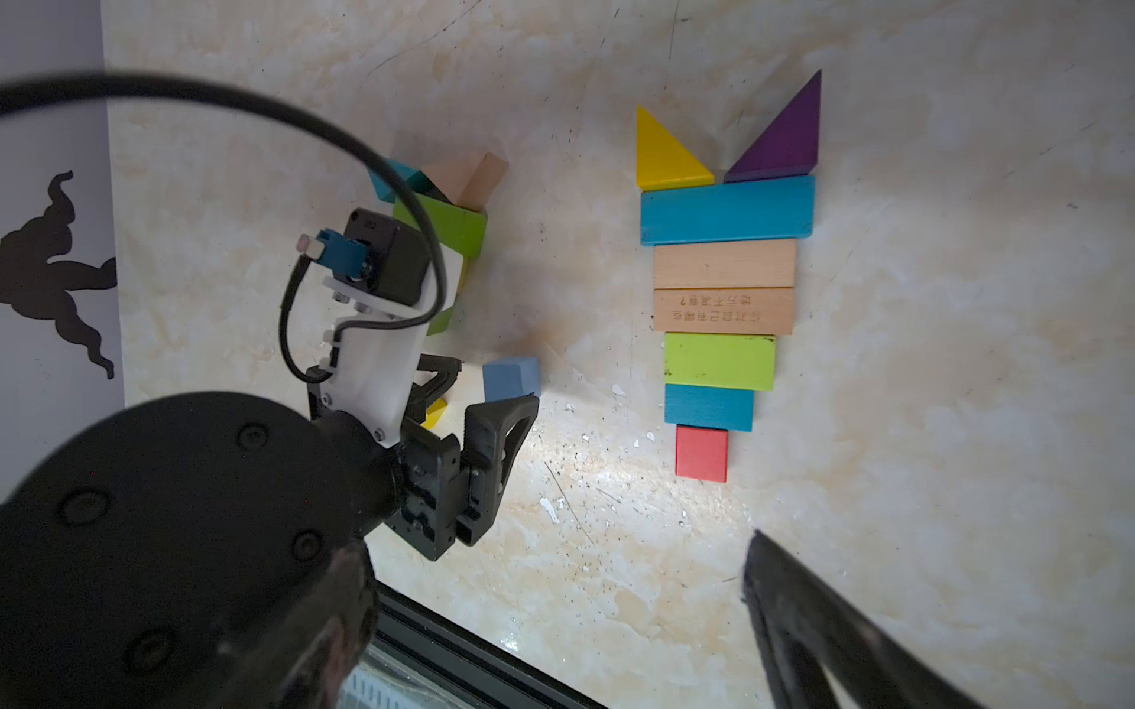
distance from the teal bar at column 727, row 210 to the purple wedge at column 784, row 134 (centimeters)? Round it.

4 cm

Tell me how far into the scene the red cube sits, measured from the camera. Use centimeters. Round it.

25 cm

Check whether the red cube measures more than 6 cm from side to side. Return a boolean.

false

Looking at this photo, what's the depth of the teal bar at column 727, row 210 (centimeters)? Round it.

22 cm

Does the short teal block or the purple wedge at column 784, row 134 sit farther from the camera?

the short teal block

